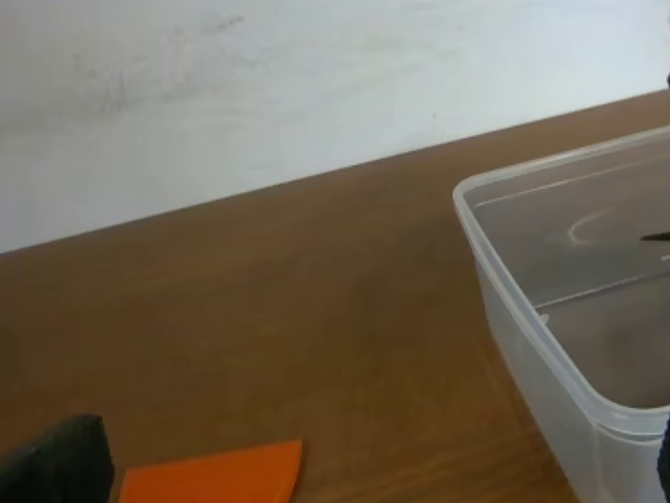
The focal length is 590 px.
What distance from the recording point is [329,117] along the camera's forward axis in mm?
601

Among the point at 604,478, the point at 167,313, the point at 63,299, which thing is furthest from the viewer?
the point at 63,299

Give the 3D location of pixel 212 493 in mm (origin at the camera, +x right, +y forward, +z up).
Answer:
(-60, 301, -121)

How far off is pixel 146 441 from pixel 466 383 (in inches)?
7.47

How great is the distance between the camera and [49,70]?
0.557m

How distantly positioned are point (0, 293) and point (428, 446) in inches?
17.52

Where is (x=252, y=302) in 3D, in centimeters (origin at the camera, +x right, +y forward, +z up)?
(-6.1, 45.2, -3.8)

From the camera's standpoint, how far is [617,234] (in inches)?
13.39

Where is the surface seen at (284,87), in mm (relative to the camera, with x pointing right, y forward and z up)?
(-48, 582, 164)

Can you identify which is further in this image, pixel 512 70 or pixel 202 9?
pixel 512 70

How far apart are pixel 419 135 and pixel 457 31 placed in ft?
0.369

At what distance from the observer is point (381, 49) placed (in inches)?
22.55

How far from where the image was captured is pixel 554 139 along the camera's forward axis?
573 millimetres

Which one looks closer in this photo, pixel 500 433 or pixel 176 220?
pixel 500 433

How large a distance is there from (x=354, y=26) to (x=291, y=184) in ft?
0.567

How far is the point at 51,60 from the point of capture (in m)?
0.553

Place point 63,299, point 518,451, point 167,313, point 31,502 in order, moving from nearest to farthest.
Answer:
point 31,502 → point 518,451 → point 167,313 → point 63,299

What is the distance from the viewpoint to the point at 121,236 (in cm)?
61.1

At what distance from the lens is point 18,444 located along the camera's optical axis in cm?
38.2

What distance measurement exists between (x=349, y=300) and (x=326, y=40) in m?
0.280

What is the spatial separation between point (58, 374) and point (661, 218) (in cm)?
42.0

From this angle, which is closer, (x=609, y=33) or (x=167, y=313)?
(x=167, y=313)

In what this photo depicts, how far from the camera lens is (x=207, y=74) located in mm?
570
